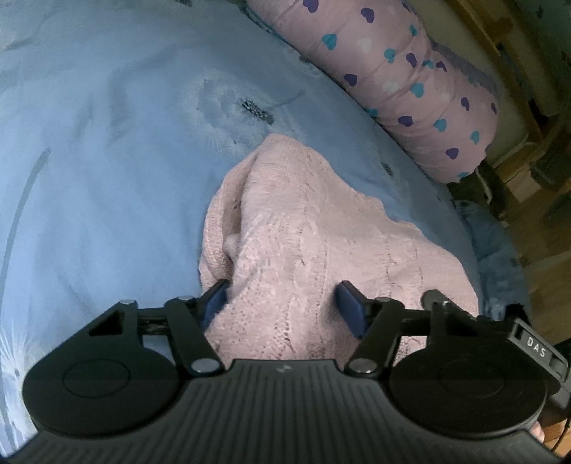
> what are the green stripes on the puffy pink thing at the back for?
it doesn't have green stripes, it has blue and purple spots.
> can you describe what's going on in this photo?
a dark gripper with ridged fingers is at a crumpled piece of pale pink fabric, which is bunched up over a blue sheet-like surface. behind it there's a puffy pink item with blue and purple spots, and some wooden parts show at the right edge.
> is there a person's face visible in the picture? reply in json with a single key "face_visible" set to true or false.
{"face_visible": false}
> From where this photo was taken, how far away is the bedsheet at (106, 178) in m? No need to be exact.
0.14 m
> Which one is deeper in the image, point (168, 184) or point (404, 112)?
point (404, 112)
